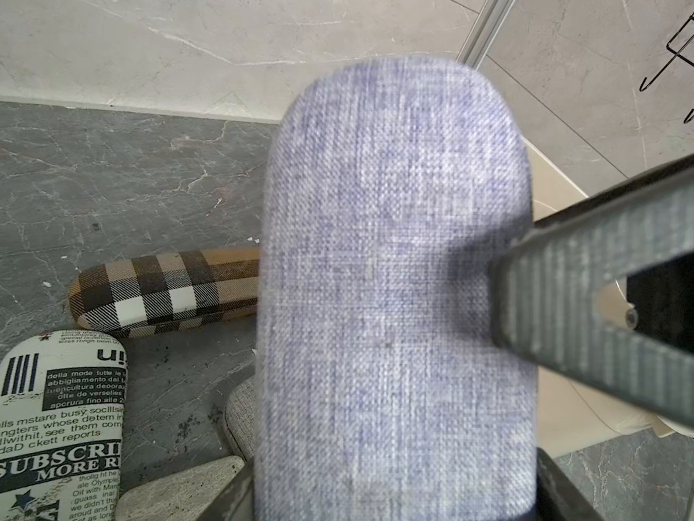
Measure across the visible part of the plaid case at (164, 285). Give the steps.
Real size ≈ 6.0 cm
Edge pixels: (160, 254), (172, 330)
Size in the image = sqrt((172 - 160)^2 + (330 - 254)^2) = 77 px
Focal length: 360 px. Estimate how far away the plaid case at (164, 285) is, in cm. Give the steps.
Depth = focal length * real size / size in the image = 360 * 6.0 / 77 = 28.1 cm
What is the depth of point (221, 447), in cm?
25.5
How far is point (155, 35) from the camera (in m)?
0.414
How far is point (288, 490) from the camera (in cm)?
7.4
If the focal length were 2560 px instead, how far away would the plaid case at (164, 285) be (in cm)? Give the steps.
Depth = focal length * real size / size in the image = 2560 * 6.0 / 77 = 199.5 cm
